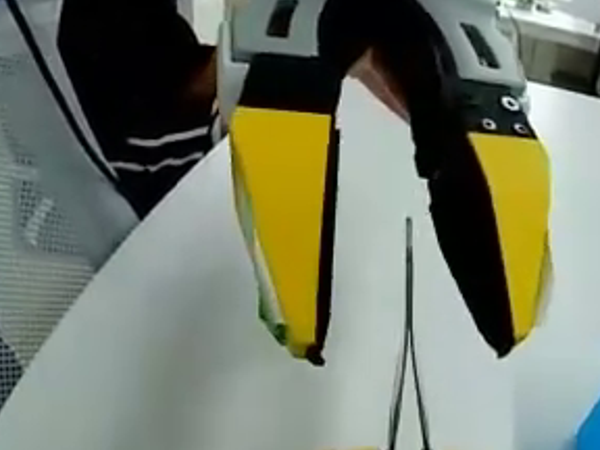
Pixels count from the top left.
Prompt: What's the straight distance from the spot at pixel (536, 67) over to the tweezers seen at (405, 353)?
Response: About 2.883 m.

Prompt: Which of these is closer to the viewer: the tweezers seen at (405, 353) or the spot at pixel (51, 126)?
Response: The tweezers seen at (405, 353).

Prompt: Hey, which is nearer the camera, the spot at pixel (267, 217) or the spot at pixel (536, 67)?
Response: The spot at pixel (267, 217).

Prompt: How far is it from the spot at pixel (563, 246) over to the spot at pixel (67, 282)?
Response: About 0.323 m.

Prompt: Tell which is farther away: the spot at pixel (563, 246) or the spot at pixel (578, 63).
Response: The spot at pixel (578, 63).

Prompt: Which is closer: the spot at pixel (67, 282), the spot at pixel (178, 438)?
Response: The spot at pixel (178, 438).

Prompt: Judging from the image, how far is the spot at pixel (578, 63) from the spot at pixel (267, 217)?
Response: About 2.839 m.

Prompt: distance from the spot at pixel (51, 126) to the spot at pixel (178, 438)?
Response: About 0.199 m.

